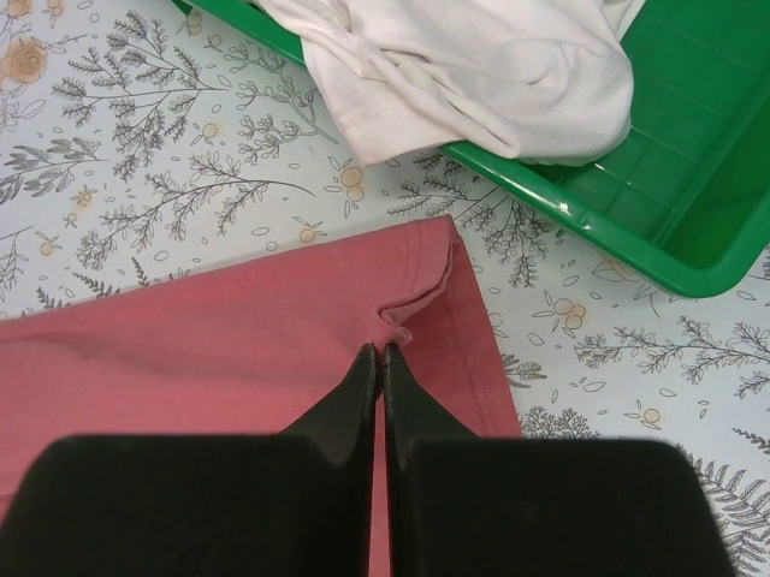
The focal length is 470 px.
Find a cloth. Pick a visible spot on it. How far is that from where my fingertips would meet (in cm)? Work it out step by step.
Where the fingertips would meet: pixel (381, 354), depth ≈ 14.9 cm
Cloth: pixel (525, 78), depth ≈ 21.7 cm
Forward = object depth - fingertip depth = 21.7 - 14.9 = 6.8 cm
Right of the fingertips ≈ 6.6 cm
Down from the fingertips ≈ -11.9 cm
Straight-line distance = √(forward² + right² + down²) = √(6.8² + 6.6² + (-11.9)²) = 15.2 cm
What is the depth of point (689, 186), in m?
0.238
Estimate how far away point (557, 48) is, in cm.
21.5
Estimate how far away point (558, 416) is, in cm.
25.1
